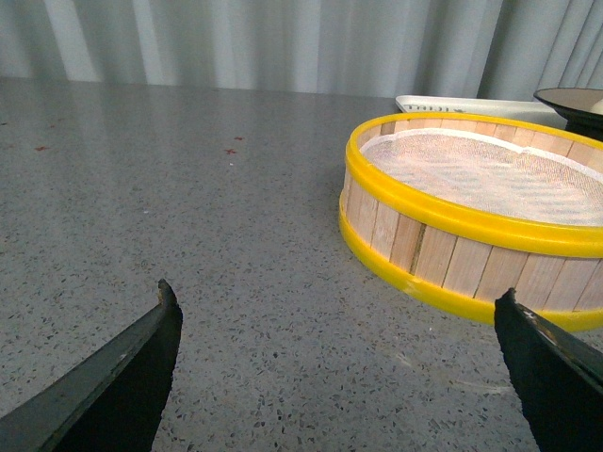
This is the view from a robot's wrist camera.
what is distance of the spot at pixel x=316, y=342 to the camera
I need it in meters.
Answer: approximately 0.200 meters
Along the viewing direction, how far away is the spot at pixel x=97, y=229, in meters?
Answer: approximately 0.283 meters
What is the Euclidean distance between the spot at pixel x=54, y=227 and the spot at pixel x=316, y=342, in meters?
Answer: approximately 0.220 meters
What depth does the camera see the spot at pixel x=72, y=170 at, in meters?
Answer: approximately 0.370 meters
